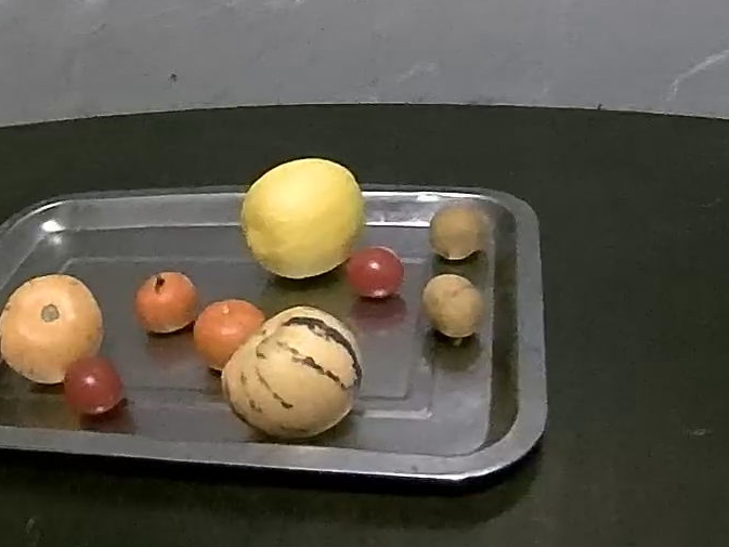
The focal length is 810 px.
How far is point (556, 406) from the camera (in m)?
0.341
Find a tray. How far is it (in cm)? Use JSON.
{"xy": [454, 413], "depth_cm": 34.6}
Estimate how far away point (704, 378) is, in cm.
34.3
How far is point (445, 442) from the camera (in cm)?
33.4
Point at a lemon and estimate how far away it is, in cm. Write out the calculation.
Location: (303, 212)
Endpoints: (241, 218), (363, 218)
Span in pixels = 363 - 241 = 122 px
True span: about 6.0 cm
Distance from the camera = focal length * true span / span in pixels = 810 * 6.0 / 122 = 39.8 cm
